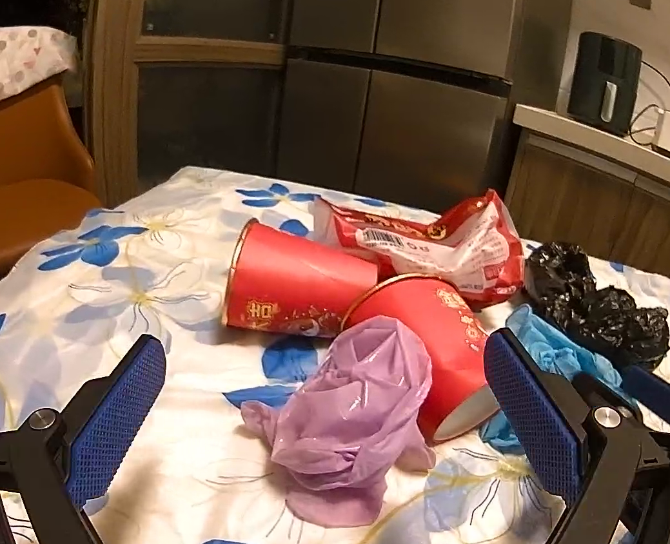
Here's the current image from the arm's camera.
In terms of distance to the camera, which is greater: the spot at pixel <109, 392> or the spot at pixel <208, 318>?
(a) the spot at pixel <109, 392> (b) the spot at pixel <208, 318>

b

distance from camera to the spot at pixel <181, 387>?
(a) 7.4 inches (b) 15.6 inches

a

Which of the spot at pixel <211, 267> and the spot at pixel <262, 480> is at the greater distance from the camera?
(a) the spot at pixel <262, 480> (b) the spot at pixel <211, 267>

b

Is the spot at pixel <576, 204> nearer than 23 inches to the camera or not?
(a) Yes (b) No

b

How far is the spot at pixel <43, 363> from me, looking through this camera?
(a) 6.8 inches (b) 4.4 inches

a

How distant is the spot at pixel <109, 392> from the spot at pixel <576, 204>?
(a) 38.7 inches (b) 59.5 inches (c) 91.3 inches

a

